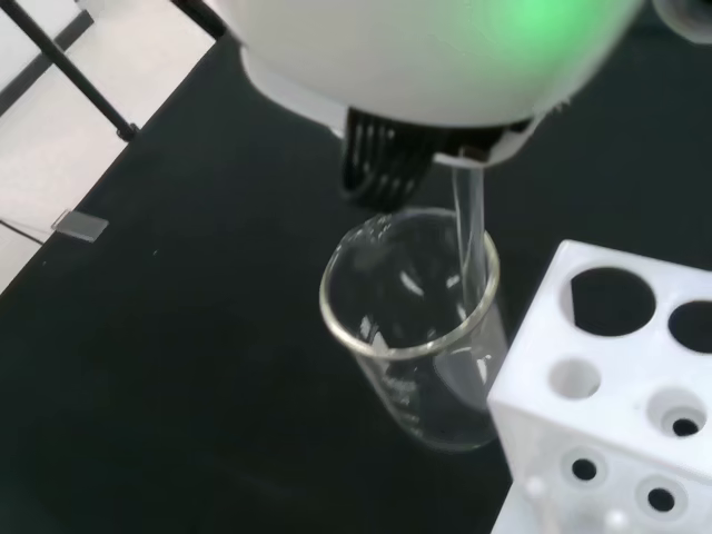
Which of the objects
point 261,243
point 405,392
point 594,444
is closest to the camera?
point 594,444

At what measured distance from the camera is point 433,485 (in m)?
0.302

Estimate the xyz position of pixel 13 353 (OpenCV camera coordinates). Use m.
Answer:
(-0.215, 0.053, 0.428)

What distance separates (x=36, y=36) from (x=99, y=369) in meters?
0.642

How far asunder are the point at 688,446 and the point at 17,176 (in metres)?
2.033

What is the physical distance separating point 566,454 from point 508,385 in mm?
85

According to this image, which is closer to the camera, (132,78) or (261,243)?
(261,243)

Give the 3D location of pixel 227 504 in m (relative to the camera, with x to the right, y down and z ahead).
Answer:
(-0.062, 0.113, 0.325)

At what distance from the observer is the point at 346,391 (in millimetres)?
343

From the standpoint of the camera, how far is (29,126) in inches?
80.81

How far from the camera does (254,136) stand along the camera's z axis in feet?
1.611

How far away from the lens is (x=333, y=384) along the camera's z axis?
0.347 meters

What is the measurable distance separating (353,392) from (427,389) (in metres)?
0.090

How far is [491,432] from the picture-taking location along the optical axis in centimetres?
30.1

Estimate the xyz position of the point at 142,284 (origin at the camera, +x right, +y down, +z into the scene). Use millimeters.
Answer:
(-137, 10, 432)

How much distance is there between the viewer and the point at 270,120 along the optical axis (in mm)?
497

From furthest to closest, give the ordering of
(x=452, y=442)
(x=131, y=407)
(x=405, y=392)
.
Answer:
(x=131, y=407)
(x=452, y=442)
(x=405, y=392)

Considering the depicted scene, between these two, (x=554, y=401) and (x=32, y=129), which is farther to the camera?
(x=32, y=129)

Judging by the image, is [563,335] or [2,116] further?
[2,116]

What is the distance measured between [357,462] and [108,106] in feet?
2.881

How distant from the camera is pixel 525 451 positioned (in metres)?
0.252

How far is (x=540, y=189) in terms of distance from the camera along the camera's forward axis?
1.265ft

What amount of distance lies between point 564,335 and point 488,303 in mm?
27
